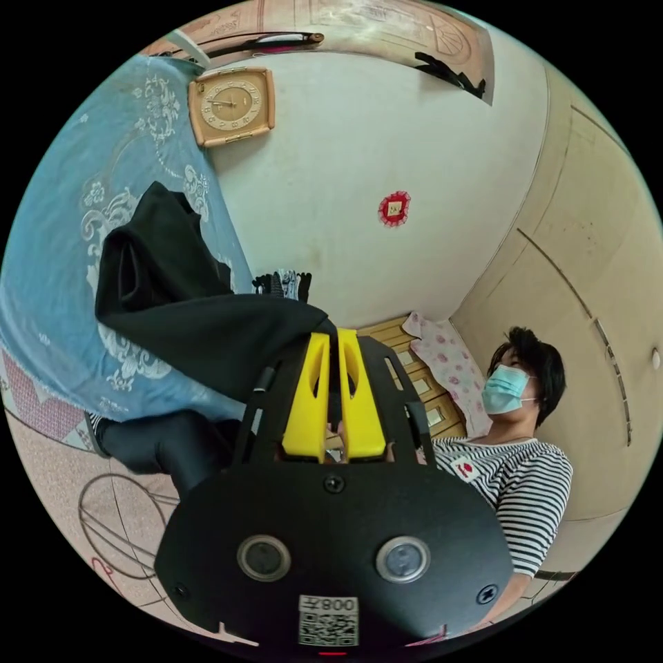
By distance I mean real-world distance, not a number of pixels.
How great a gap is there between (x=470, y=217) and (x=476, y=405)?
247.4 cm

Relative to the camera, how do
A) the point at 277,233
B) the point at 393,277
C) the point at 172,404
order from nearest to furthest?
1. the point at 172,404
2. the point at 277,233
3. the point at 393,277

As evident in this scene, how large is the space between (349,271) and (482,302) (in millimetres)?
2715

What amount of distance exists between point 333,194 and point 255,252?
797 mm

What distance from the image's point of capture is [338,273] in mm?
2028

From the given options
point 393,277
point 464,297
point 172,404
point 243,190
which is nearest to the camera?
point 172,404

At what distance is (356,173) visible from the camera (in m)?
1.157

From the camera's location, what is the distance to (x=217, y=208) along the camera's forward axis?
0.910m

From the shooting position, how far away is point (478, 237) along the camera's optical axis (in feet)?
6.620

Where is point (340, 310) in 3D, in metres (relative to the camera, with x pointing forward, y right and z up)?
(2.584, 0.078, 0.355)

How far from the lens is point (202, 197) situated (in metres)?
0.698

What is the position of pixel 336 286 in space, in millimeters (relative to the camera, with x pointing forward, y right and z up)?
(2188, 27, 574)

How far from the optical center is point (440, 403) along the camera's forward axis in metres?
2.449

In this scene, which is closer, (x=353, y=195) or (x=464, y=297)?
(x=353, y=195)

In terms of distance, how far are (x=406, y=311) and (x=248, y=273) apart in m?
2.512

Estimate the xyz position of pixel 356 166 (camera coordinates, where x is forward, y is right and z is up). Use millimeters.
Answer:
(1107, 162, 1269)

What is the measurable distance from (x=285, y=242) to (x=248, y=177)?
2.086 ft

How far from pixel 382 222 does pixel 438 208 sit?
662 millimetres

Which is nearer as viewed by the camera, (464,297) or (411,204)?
(411,204)

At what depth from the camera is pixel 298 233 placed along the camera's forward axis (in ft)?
4.865

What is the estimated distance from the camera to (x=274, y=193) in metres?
1.140

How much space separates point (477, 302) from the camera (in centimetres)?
303.4

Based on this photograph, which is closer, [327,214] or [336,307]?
[327,214]
